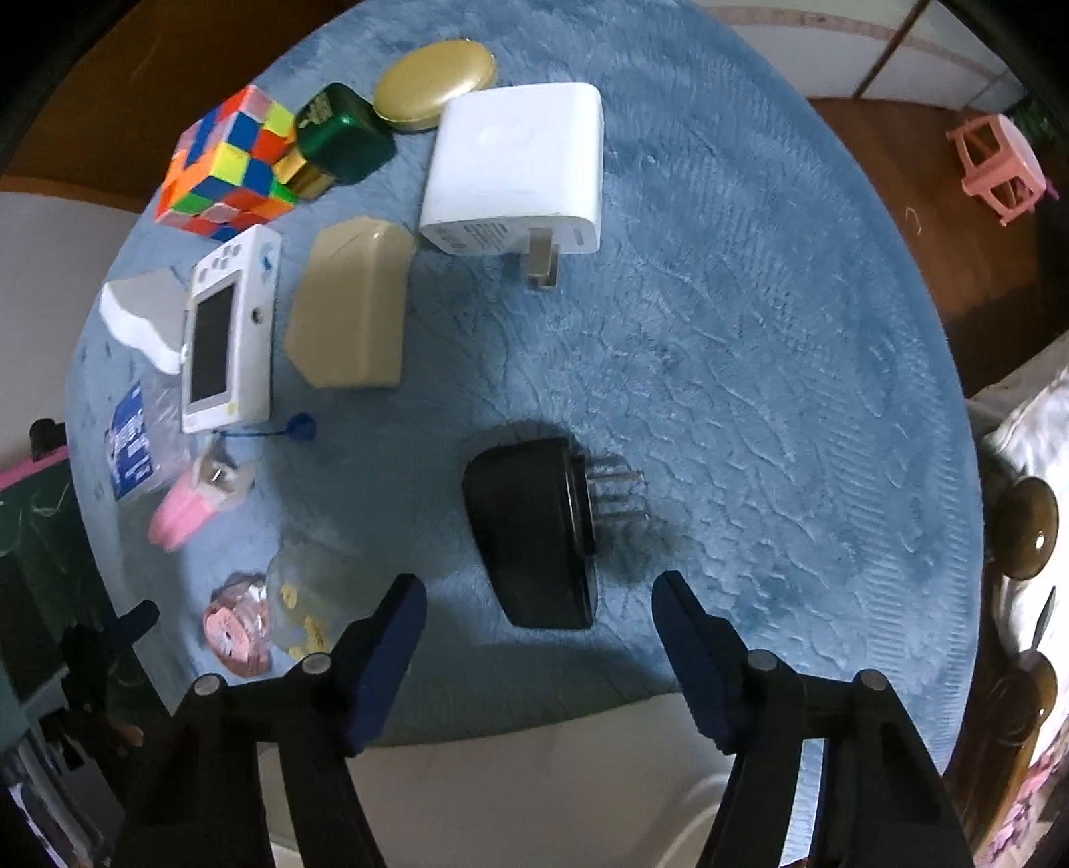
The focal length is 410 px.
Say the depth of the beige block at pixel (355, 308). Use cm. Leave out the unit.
11.6
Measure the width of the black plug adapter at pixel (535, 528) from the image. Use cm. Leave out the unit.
3.5
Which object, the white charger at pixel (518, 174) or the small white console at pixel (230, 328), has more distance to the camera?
small white console
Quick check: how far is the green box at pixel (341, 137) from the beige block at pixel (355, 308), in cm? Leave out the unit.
7.2
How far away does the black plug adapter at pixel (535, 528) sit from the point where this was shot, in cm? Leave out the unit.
11.3
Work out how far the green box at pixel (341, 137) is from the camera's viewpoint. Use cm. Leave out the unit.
10.3
